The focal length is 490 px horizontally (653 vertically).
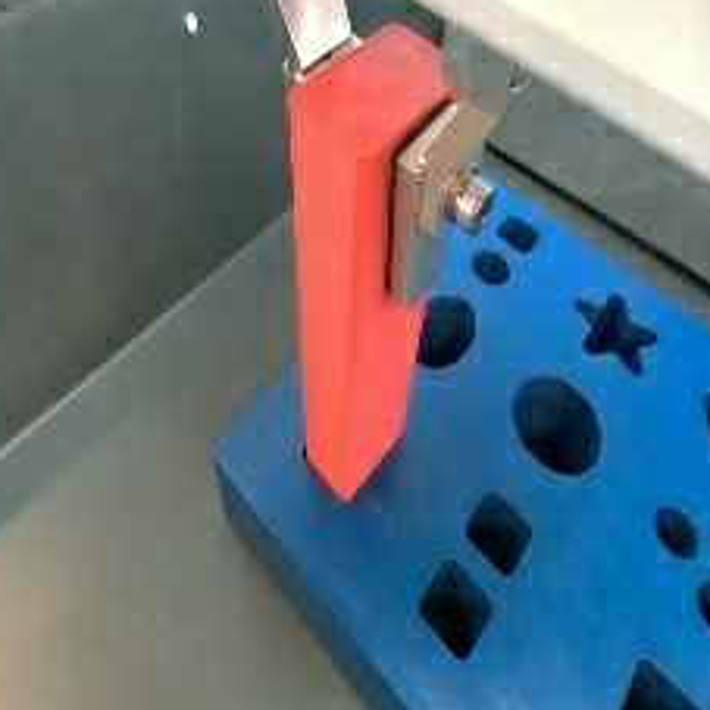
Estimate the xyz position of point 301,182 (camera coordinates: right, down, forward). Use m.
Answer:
(-0.013, -0.032, 0.121)

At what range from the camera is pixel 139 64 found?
26.3 cm

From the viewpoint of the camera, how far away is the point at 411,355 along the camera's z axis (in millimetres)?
179

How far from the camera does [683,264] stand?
1.198 ft

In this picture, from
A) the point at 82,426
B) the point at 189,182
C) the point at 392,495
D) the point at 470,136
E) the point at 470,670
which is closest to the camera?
the point at 470,136

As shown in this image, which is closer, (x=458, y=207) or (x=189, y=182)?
(x=458, y=207)

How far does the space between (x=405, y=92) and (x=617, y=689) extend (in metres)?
0.176

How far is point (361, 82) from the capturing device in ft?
0.376

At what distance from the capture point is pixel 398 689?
17.6 cm

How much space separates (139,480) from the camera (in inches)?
10.25

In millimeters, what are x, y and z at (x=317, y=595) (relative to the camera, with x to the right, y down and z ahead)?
(-15, 71, 194)

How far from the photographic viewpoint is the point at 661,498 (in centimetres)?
22.0

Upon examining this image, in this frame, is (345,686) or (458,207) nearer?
(458,207)

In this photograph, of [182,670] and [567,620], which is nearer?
[567,620]

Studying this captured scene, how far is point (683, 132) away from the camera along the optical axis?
6.5 centimetres

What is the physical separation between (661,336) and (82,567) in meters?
0.314

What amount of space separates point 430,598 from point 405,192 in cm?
14.4

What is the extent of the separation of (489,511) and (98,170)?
0.796 ft

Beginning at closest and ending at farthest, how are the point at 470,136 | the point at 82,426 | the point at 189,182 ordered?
1. the point at 470,136
2. the point at 82,426
3. the point at 189,182

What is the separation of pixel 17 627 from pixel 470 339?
0.246 metres

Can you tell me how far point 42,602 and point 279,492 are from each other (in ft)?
0.408

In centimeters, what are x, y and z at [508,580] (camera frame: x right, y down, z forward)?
(6.2, 6.8, 19.8)

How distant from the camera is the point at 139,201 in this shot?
0.284m
